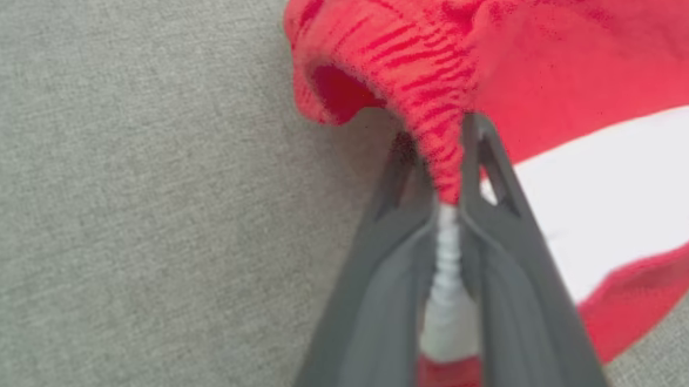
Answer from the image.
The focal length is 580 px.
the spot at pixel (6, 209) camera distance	208 mm
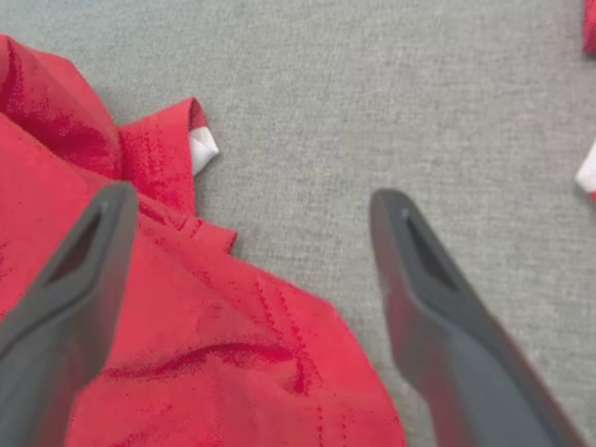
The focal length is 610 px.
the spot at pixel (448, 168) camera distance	190 mm
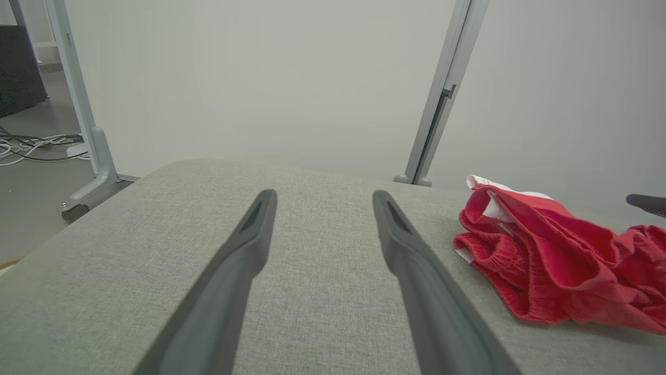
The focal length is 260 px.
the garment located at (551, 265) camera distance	194 mm
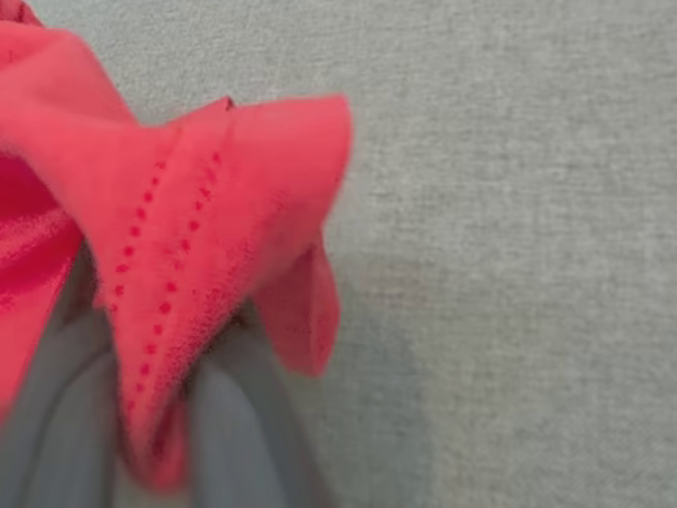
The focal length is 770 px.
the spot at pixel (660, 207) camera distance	184 mm
